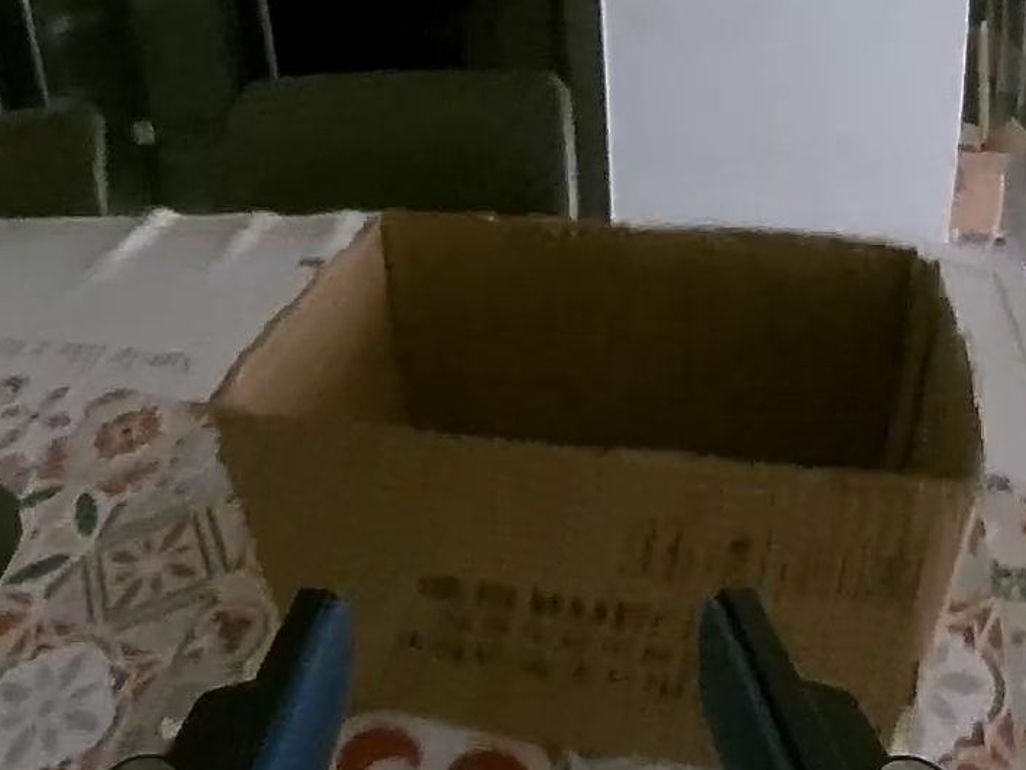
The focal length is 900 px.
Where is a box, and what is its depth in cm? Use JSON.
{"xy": [555, 557], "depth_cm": 25.8}
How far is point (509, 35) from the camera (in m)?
1.575
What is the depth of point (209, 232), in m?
0.802
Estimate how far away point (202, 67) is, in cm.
172.1
